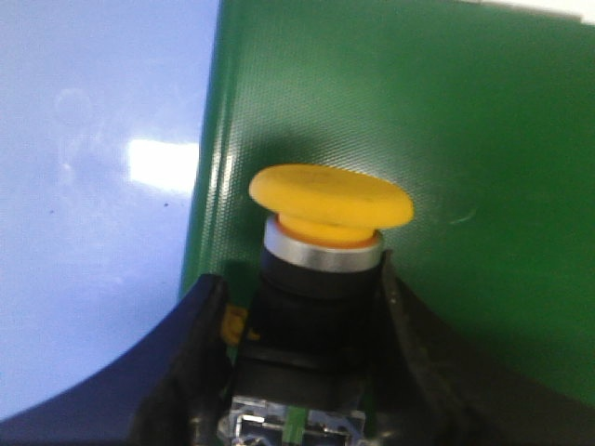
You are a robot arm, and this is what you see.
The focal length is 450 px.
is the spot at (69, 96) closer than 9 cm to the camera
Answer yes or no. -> no
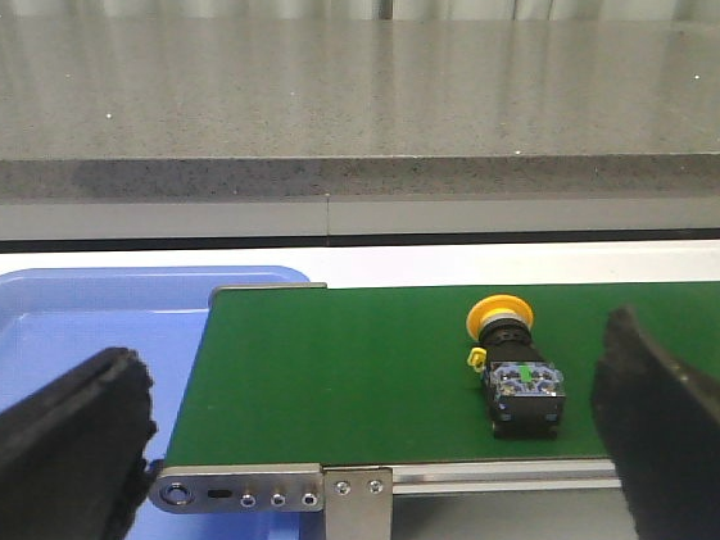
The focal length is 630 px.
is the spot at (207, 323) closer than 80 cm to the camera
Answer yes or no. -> yes
